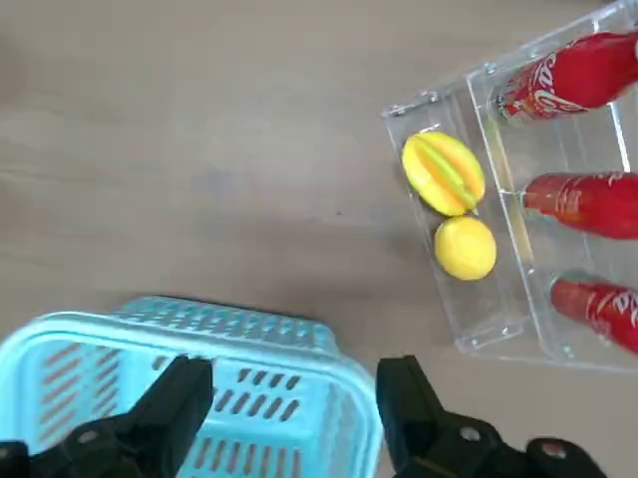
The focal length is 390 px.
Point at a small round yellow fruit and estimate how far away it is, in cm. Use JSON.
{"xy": [466, 247], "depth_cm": 41.6}
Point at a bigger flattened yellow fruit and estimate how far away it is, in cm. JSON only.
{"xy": [444, 171], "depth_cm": 40.2}
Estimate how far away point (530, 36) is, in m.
0.439
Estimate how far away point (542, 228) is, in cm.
47.6
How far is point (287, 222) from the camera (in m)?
0.472
